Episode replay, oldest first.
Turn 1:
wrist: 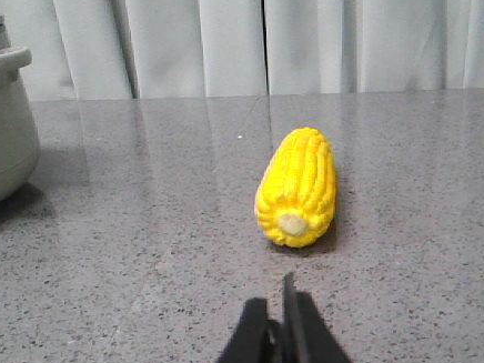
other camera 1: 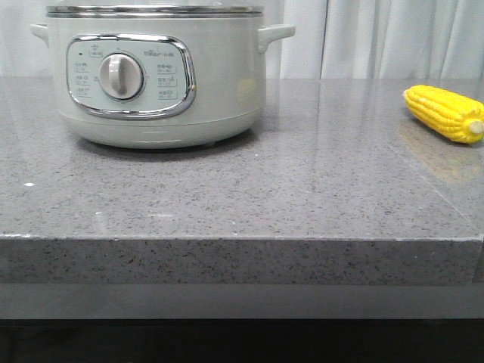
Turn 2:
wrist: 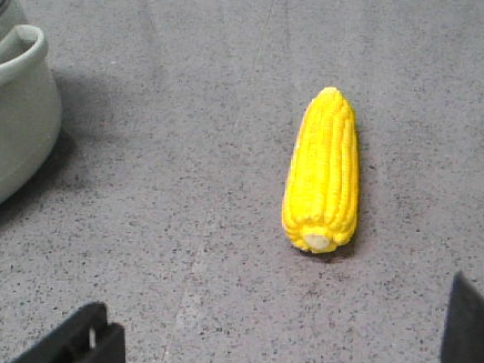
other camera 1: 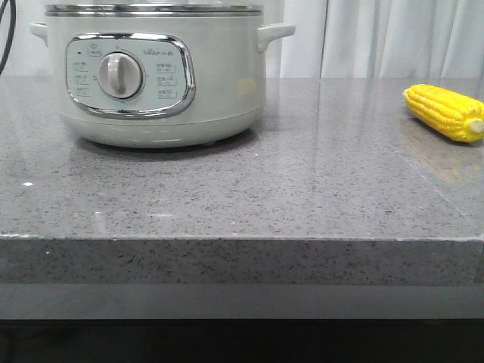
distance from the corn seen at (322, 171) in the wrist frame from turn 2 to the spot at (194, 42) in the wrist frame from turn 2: 31.5 centimeters
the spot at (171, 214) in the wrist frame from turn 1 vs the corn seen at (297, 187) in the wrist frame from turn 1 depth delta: 8.0 centimeters
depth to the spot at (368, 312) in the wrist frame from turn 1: 28.2 centimeters
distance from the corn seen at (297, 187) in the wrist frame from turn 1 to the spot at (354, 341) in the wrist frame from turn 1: 10.7 centimeters
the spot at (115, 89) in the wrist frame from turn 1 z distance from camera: 80.9 centimeters
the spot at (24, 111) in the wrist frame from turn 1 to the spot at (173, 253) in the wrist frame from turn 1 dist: 18.5 centimeters
